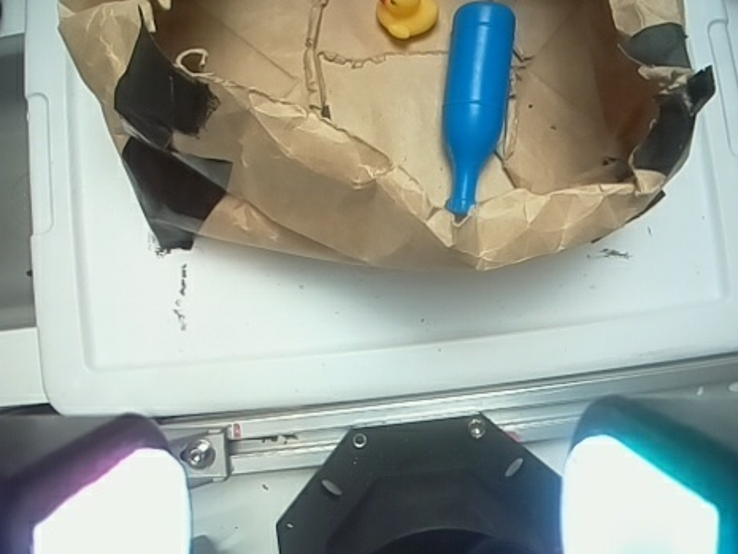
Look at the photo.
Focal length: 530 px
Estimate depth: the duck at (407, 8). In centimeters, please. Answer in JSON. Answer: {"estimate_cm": 27.6}
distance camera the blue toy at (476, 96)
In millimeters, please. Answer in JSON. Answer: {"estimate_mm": 269}
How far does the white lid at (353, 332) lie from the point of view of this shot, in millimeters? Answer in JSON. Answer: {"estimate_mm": 290}
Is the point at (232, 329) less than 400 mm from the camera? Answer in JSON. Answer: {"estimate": true}
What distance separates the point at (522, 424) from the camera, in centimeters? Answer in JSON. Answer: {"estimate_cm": 28.8}
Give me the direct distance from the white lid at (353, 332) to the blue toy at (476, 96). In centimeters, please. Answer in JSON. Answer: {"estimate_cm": 14.2}
